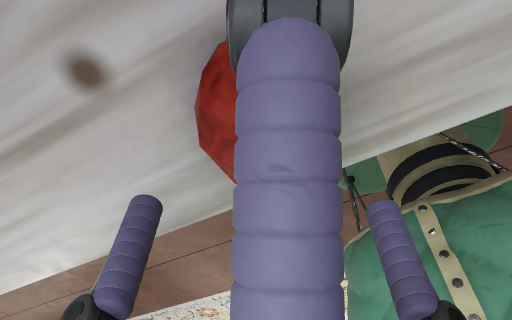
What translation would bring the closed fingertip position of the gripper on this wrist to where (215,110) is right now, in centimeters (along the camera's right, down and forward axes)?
(-1.8, -1.4, -1.0)

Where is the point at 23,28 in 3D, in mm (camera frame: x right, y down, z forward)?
(-91, -51, 136)

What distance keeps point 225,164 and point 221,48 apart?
0.042 meters

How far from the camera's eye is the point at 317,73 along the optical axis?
4.1 centimetres

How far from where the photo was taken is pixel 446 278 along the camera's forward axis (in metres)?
0.326

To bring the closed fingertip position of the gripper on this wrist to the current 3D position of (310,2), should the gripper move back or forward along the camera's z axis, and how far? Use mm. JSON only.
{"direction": "back", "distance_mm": 88}

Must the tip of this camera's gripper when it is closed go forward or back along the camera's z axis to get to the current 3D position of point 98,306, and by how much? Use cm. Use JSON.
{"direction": "back", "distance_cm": 2.1}

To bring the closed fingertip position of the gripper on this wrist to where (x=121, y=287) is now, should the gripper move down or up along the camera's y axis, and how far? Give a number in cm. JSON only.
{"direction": "down", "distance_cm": 4.5}

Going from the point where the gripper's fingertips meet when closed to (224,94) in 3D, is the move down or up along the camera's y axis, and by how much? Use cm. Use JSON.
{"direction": "up", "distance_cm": 2.0}

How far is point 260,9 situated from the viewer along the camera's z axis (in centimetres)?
4.3

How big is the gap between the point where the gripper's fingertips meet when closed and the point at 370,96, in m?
0.058

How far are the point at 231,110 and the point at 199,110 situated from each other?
1.7 cm

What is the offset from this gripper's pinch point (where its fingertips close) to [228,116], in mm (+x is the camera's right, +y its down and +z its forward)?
(-13, -12, -13)

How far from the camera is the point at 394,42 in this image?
13.8 cm

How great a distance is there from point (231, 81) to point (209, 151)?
0.029 metres

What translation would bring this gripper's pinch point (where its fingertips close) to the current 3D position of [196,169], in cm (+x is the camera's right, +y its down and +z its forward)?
(-3.6, 0.8, 5.3)

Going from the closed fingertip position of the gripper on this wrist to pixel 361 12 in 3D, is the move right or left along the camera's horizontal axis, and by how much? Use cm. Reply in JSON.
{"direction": "right", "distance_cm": 3.6}

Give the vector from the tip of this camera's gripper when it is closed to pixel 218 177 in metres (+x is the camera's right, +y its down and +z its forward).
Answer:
(-0.024, 0.012, 0.057)

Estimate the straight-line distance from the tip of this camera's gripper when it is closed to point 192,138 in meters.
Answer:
0.054

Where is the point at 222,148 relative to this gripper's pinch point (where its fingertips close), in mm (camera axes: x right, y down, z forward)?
(-16, -1, -6)
